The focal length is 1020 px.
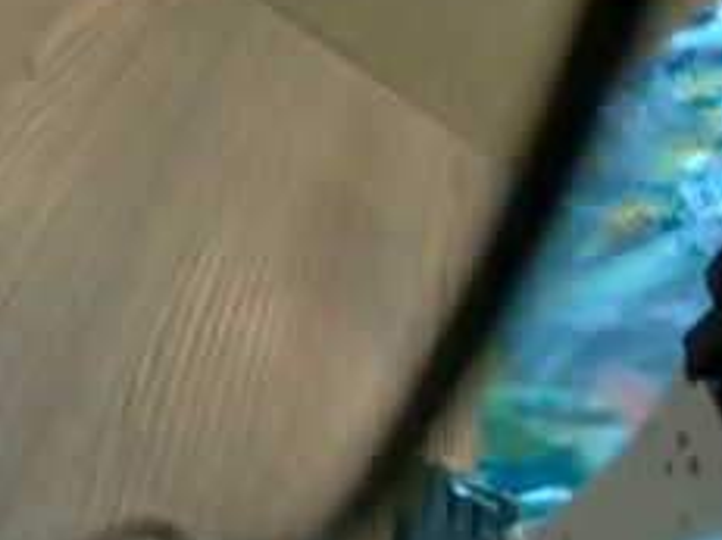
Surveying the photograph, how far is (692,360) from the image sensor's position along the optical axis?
343 millimetres

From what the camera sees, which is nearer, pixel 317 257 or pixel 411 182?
pixel 317 257

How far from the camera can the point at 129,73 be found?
0.783 m

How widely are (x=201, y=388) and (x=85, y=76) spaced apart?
10.41 inches

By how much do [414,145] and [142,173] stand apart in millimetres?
316

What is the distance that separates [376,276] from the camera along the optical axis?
0.825 metres

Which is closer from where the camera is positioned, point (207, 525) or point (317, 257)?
point (207, 525)

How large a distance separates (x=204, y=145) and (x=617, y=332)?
59.9cm

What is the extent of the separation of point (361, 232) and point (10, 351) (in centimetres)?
33.7

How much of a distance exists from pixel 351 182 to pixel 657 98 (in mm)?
316

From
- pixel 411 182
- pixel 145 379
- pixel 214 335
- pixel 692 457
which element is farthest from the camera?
pixel 411 182

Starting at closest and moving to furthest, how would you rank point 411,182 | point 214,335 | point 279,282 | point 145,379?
1. point 145,379
2. point 214,335
3. point 279,282
4. point 411,182

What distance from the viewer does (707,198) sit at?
1.045 meters

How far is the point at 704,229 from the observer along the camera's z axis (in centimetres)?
107.4

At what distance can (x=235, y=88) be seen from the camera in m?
0.854

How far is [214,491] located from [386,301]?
0.811ft

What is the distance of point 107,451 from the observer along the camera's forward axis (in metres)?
0.592

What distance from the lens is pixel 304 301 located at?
761 mm

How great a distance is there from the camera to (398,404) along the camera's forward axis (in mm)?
760

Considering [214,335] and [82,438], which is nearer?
[82,438]

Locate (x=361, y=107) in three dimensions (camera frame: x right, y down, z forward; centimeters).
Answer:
(-0.2, -15.2, 94.5)

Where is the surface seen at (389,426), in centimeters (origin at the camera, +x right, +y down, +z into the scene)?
(1.8, 11.2, 74.3)

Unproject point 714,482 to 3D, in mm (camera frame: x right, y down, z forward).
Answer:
(112, 68, 339)
